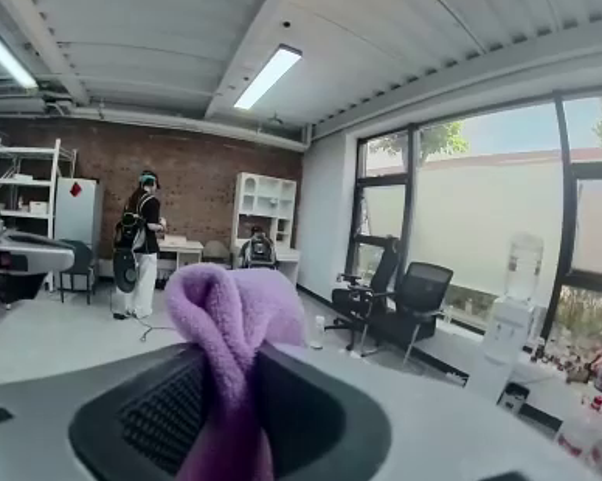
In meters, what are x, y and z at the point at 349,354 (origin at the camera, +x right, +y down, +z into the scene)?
(0.543, 1.169, 2.379)

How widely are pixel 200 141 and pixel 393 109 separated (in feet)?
9.711

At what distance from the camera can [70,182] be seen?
197.9cm

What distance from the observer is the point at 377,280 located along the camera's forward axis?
276.9 cm

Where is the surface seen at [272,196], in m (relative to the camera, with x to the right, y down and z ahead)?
(-0.482, -0.772, 4.016)

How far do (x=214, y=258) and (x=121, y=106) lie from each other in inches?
122.09

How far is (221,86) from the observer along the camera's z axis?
2299 millimetres

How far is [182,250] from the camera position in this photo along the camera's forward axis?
10.090 feet

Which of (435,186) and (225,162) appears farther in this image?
(225,162)

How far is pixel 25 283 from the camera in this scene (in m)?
0.151

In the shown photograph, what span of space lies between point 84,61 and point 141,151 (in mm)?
1622

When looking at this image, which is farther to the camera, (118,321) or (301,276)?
(301,276)

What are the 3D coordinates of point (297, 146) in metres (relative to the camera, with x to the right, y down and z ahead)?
(-0.020, -1.676, 4.057)

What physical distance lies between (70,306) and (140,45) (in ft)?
10.377

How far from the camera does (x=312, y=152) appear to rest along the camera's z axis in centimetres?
433.1

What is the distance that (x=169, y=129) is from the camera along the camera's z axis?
3149mm

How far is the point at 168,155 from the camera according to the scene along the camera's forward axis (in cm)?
320.2

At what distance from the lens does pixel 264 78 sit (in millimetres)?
1962

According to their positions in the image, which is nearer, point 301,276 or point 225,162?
point 225,162

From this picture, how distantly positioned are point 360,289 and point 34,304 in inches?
147.59

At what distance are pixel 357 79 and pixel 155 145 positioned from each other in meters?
3.102
